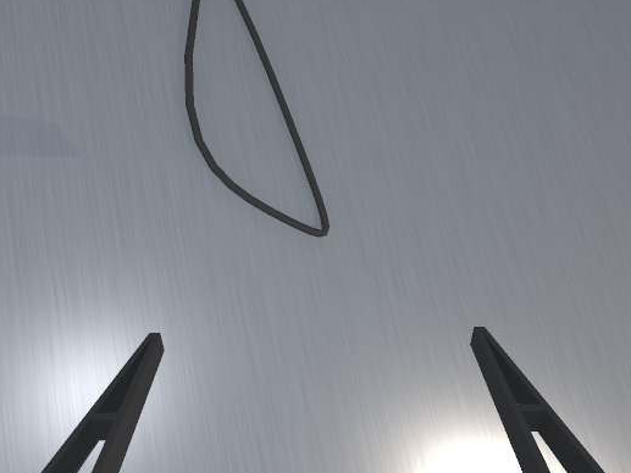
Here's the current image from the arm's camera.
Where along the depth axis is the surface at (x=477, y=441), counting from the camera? about 23.3 centimeters
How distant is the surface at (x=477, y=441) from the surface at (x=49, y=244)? about 22.6 centimeters
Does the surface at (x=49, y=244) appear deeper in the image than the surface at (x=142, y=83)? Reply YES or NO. NO
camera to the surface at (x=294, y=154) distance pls about 23.8 centimeters
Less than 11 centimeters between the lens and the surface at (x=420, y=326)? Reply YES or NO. NO
